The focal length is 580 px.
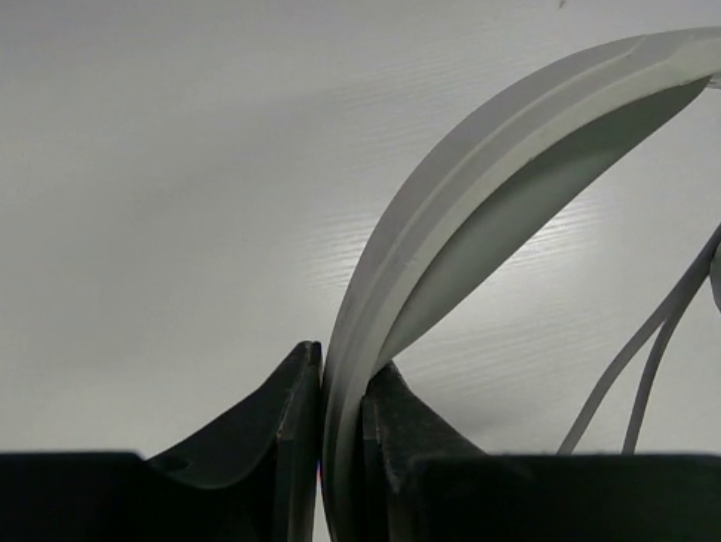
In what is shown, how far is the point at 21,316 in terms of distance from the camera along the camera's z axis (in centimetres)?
34.8

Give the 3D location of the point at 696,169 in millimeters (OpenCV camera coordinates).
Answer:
(233, -70, 399)

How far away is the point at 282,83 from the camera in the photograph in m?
0.395

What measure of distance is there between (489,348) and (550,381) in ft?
0.141

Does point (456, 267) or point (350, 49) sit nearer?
point (456, 267)

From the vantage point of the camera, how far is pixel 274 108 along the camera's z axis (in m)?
0.391

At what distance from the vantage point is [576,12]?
42.3cm

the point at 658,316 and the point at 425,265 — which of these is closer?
the point at 425,265

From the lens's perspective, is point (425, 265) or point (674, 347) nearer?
point (425, 265)

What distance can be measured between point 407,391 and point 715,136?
0.401 metres

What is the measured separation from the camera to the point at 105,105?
1.259 ft

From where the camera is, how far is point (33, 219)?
0.362m

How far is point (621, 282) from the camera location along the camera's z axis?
1.235 feet

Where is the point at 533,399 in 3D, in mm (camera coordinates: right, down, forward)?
(107, 79, 355)

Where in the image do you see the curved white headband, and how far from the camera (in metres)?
(508, 150), 0.095 metres

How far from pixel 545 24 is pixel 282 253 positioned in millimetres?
253

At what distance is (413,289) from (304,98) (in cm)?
31.6

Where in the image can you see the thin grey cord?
(656, 357)

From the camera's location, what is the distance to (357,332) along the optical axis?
0.338 ft
